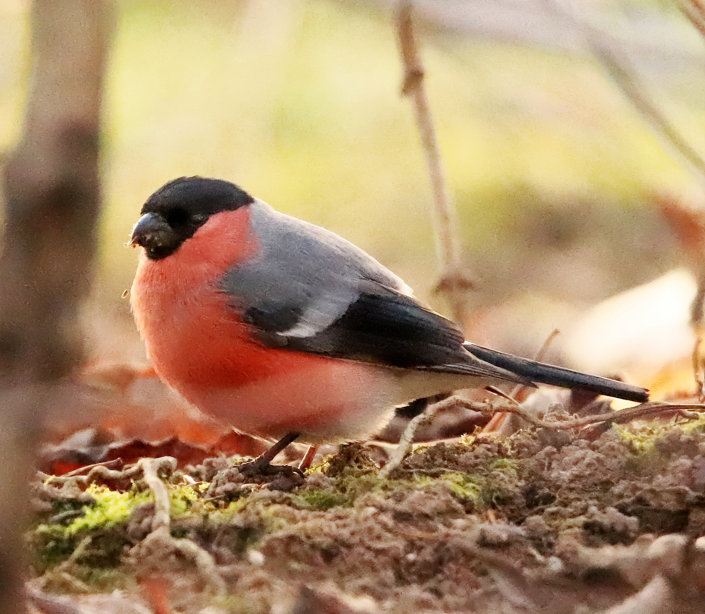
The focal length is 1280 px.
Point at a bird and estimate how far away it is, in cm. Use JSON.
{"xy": [297, 324], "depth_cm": 35.1}
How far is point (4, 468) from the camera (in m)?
0.228
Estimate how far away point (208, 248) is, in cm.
35.7
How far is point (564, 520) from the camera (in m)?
0.293
